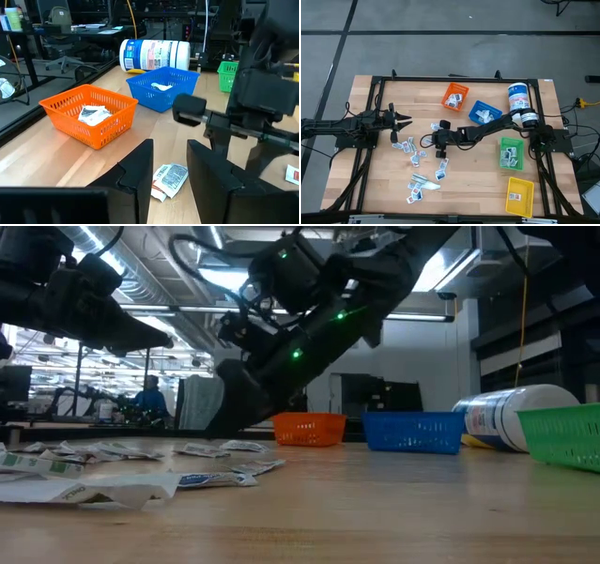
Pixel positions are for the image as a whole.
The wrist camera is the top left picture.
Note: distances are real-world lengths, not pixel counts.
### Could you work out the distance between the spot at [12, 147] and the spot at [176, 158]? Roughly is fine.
roughly 28 cm

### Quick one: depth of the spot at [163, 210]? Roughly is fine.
roughly 24 cm

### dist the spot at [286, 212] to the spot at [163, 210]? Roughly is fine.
roughly 22 cm

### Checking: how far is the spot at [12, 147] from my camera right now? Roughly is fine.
roughly 35 cm

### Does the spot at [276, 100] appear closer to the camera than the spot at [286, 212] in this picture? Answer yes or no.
no

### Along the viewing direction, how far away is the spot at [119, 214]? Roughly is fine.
roughly 4 cm

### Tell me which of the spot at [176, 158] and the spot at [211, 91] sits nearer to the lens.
the spot at [176, 158]

